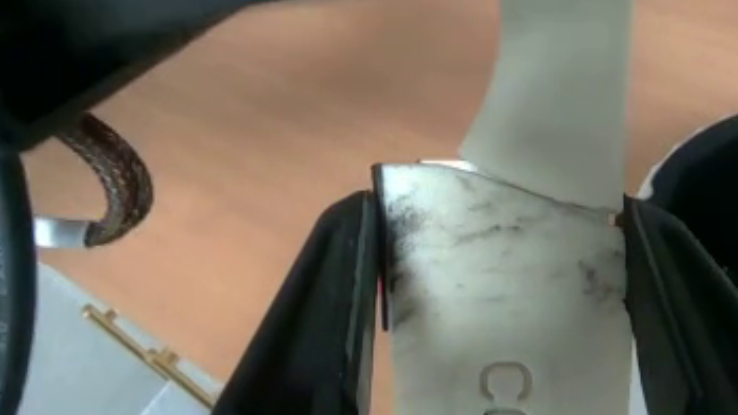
Prompt: Depth ordering question: point (81, 191) in front of point (488, 248) relative to the camera? Reply YES or NO.
Response: NO

Prompt: Give me the range from the camera to point (463, 113).
Response: Approximately 59.2 centimetres

Prompt: Tell me the distance from the viewpoint to point (172, 219).
Response: Approximately 58.9 centimetres

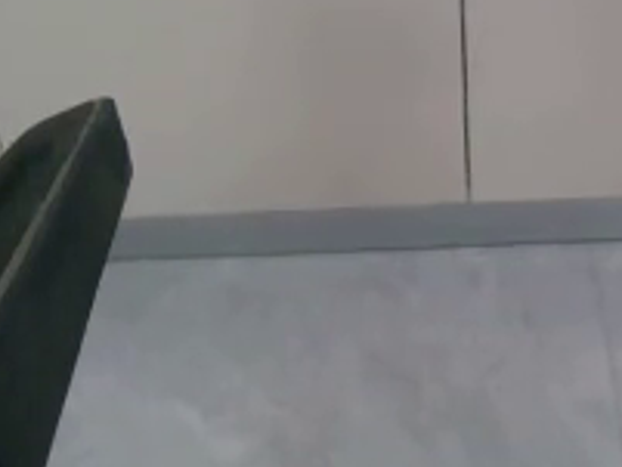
Prompt: Depth ordering question: the floor at (465, 440) in front of point (413, 214) relative to the camera? Reply YES or NO.
Response: YES

Prompt: Give me the range from the camera to point (106, 465).
Response: Approximately 89.2 centimetres

Prompt: Tell me the distance from the viewpoint to point (604, 307).
Response: Approximately 95.9 centimetres

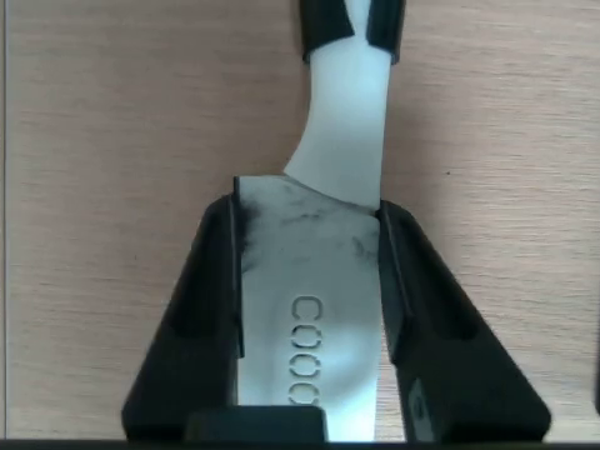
Prompt: Give me the range from the camera to point (189, 49).
Response: Approximately 14.0 centimetres

Prompt: Tell me the distance from the viewpoint to the handle at (346, 50).
Response: Approximately 12.4 centimetres

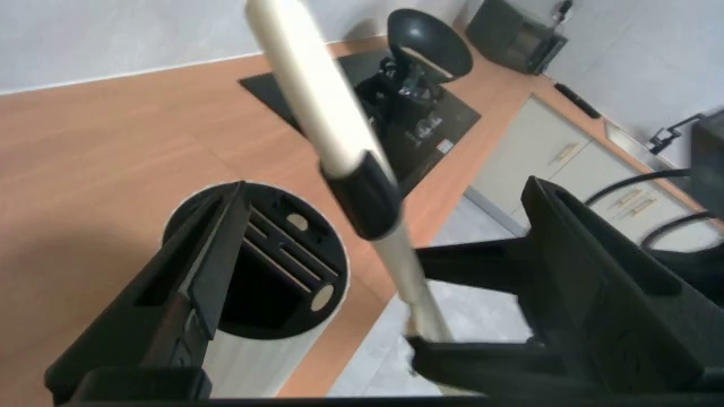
Prompt: Give me the range from the camera to the dark pan at (428, 45).
Response: Approximately 113.2 centimetres

Prompt: Tell me the distance from the viewpoint to point (210, 37).
Response: Approximately 73.7 centimetres

